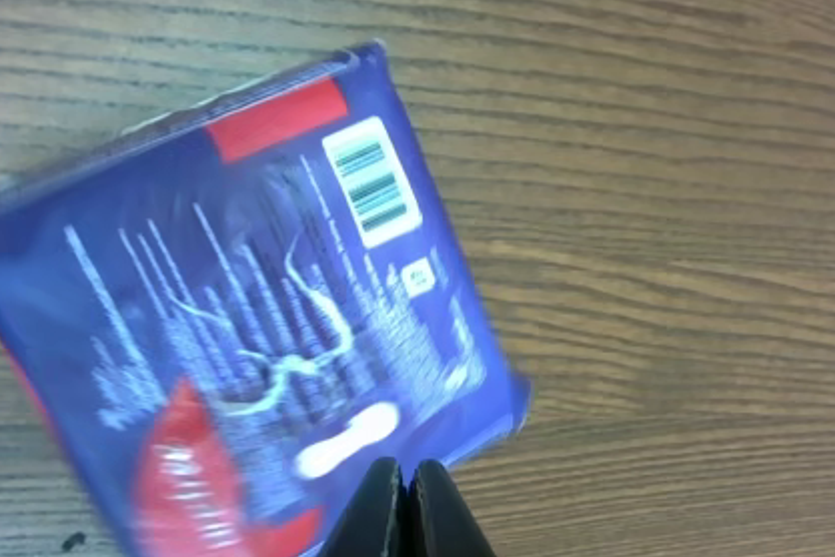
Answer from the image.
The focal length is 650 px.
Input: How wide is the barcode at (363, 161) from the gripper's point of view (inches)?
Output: Somewhere near 0.7 inches.
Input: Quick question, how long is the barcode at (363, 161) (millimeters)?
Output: Estimated 33 millimeters.
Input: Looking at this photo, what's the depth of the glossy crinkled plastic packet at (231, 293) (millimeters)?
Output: It's about 168 millimeters away.
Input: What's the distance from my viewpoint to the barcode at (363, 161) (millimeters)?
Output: That's 180 millimeters.
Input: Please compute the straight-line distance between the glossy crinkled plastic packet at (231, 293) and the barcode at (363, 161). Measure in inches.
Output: Straight line: 2.0 inches.
